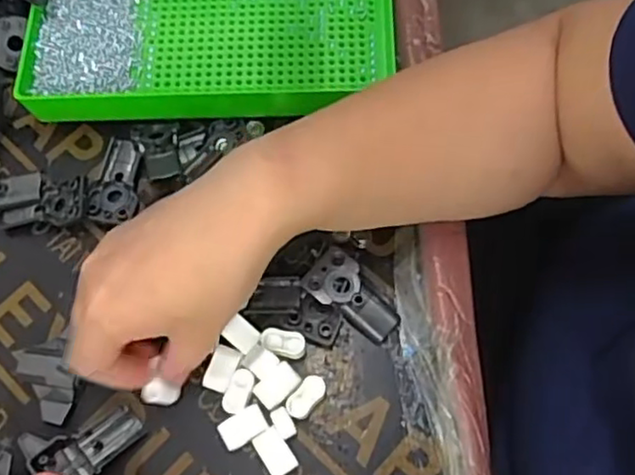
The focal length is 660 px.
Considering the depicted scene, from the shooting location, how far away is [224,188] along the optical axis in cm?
31.7

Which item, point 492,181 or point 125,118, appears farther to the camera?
point 125,118

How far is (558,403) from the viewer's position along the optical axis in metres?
0.41

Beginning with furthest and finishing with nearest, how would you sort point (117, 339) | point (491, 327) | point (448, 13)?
point (448, 13) → point (491, 327) → point (117, 339)

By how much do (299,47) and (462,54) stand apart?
5.13 inches

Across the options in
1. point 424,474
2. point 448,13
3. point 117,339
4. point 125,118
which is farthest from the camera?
point 448,13

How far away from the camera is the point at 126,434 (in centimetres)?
38.3

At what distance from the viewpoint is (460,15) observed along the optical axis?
1.30 m

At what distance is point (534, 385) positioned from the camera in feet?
1.51

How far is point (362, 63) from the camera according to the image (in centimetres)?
45.3

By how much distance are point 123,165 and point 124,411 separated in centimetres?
15.9

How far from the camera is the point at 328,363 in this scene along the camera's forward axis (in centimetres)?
39.6

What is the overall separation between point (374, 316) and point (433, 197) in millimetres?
81

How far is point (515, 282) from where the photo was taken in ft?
1.67

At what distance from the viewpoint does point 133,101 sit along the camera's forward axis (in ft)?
1.40

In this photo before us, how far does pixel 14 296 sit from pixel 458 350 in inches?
10.97

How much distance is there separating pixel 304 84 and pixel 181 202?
0.559 ft

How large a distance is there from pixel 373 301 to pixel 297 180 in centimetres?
11.3

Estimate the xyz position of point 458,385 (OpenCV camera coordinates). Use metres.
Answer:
(0.082, 0.085, 0.382)

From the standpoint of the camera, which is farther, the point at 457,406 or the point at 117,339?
the point at 457,406

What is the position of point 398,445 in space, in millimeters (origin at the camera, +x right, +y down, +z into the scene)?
(46, 119, 377)

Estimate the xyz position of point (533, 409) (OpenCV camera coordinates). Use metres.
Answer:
(0.151, 0.120, 0.462)

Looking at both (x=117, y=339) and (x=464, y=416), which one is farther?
(x=464, y=416)
